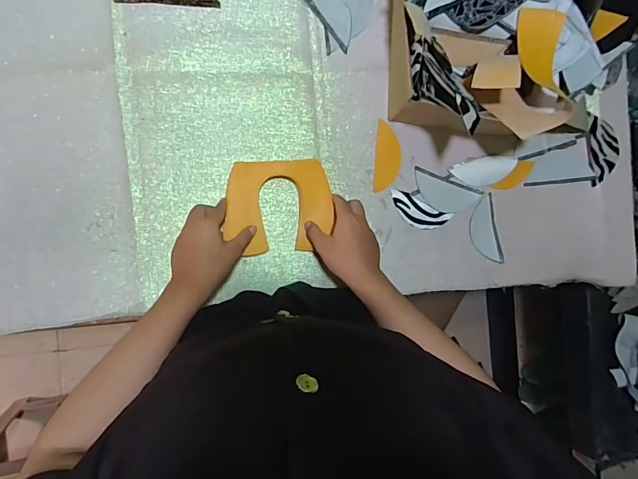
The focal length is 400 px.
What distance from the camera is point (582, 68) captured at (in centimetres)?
50.7

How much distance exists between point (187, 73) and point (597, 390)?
35.86 inches

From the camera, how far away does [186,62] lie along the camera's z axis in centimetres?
53.9

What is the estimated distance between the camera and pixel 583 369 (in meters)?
0.805

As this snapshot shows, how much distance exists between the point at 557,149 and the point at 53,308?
29.99 inches

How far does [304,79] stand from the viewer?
0.572 metres

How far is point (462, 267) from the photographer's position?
2.037 feet

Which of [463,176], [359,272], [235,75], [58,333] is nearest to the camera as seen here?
[359,272]

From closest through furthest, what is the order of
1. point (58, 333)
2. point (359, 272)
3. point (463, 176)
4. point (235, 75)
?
point (359, 272) → point (235, 75) → point (463, 176) → point (58, 333)

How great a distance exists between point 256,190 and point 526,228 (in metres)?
0.424

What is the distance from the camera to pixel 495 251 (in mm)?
625

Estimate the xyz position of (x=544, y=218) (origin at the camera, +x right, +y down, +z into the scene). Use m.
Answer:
(0.358, -0.033, 0.645)

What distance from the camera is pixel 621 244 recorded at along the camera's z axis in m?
0.658

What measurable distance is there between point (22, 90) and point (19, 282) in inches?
9.56

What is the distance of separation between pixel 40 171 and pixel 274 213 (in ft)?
1.003

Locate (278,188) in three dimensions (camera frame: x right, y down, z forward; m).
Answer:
(-0.057, -0.071, 0.563)

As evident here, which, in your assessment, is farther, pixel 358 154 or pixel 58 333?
pixel 58 333

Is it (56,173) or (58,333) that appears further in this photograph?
(58,333)

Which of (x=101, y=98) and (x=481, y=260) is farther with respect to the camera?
(x=481, y=260)

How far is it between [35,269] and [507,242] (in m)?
0.667

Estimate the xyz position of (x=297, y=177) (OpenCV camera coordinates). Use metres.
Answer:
(-0.029, -0.085, 0.553)

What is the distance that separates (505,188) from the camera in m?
0.625

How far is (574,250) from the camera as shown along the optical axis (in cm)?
65.7
